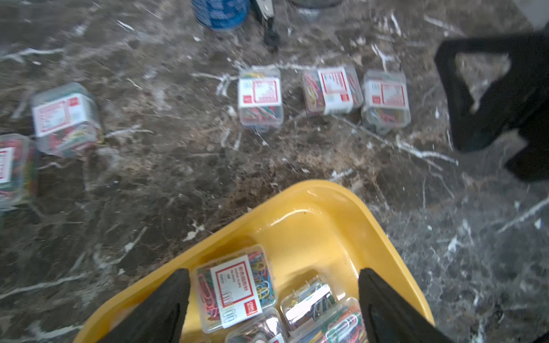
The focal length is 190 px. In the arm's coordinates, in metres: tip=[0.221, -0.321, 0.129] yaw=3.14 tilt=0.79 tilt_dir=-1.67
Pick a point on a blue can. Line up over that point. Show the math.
Blue can: at (222, 15)
Going straight down, the gripper lands at: (263, 259)
Gap right in the picture ≈ -0.058 m
Gap up in the picture ≈ 0.288 m
Picture right, in the arm's axes = (cos(yaw), sin(yaw)) = (cos(3.14), sin(3.14)) = (-1.000, 0.002)
Picture up, in the arm's axes = (-sin(yaw), cos(yaw)) = (-0.002, -1.000)
Move = gap right * picture right + gap up * picture up = -0.058 * (-1.000, 0.002) + 0.288 * (-0.002, -1.000) = (0.057, -0.288) m
Target = tip + move = (0.221, -0.321) + (0.057, -0.288) = (0.278, -0.609) m
Length of the move = sqrt(0.057^2 + (-0.288)^2) = 0.294 m
Already lined up (within 0.02 m)? 0.294 >= 0.02, so no
